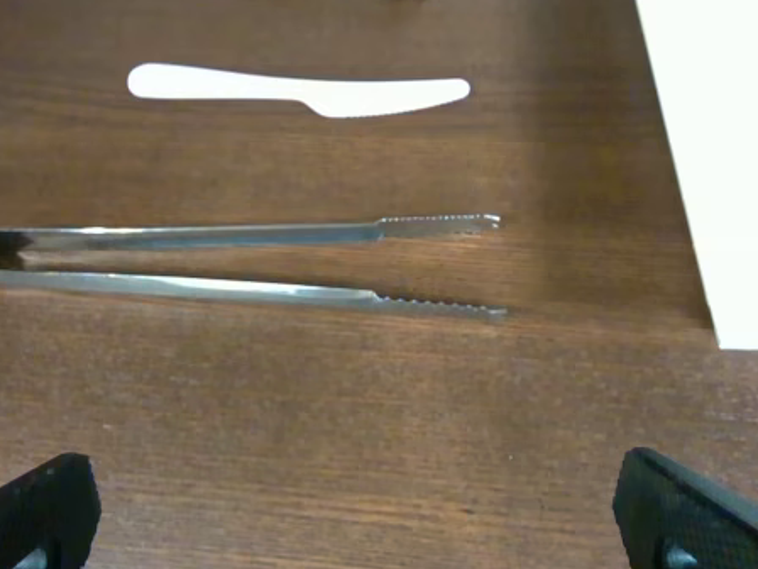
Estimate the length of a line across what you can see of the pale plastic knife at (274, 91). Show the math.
Physical size ~ 17.3 cm
Opposite edges: (127, 84), (455, 101)
Size in pixels = sqrt((455 - 127)**2 + (101 - 84)**2) = 328 px
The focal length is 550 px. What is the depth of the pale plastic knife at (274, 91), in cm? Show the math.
Depth = focal length * physical size / size in pixels = 550 * 17.3 / 328 = 29.0 cm
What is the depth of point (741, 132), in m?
0.23
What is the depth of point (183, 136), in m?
0.27
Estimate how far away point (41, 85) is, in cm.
29.9
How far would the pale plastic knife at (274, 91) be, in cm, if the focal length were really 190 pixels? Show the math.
Depth = focal length * physical size / size in pixels = 190 * 17.3 / 328 = 10.0 cm
